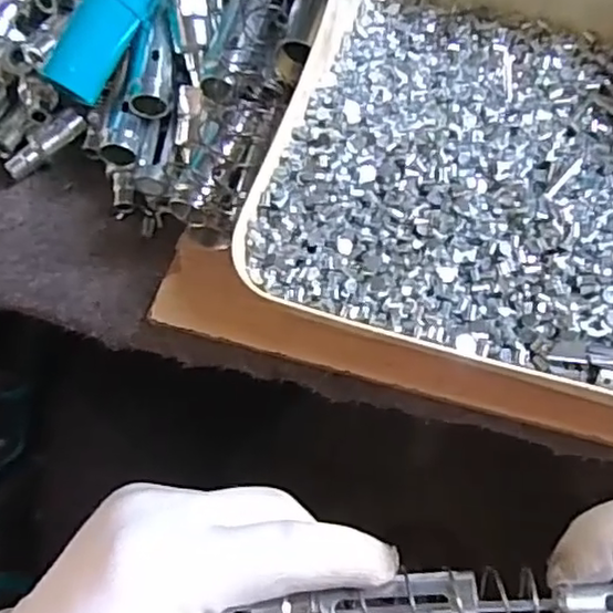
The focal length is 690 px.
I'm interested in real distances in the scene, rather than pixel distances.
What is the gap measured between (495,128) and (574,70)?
66 mm

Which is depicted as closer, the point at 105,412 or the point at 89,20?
the point at 89,20

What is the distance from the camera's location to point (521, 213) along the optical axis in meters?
0.32

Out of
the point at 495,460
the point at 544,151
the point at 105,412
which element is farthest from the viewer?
the point at 495,460

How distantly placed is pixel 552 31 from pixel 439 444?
609mm

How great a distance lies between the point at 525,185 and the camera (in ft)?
1.08

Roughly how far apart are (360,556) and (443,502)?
702mm

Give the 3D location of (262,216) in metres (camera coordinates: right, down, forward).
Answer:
(-0.020, -0.043, 0.333)

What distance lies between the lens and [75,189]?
0.41 metres

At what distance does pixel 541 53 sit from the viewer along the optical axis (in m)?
0.38

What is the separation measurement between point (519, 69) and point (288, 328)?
0.623 ft

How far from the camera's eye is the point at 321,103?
35.2 centimetres

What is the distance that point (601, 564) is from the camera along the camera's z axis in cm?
22.2

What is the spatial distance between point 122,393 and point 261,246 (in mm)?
330

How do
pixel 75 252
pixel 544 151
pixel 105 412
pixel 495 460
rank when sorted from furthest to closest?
pixel 495 460 → pixel 105 412 → pixel 75 252 → pixel 544 151

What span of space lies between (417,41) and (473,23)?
0.112ft

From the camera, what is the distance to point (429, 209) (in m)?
0.32

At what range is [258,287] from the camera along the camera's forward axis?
1.058 feet

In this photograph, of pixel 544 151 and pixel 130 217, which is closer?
pixel 544 151

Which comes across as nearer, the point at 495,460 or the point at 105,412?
the point at 105,412

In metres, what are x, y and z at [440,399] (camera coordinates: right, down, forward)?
(0.067, 0.046, 0.341)

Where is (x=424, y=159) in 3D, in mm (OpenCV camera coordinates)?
(58, -72, 336)

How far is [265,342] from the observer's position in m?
0.35
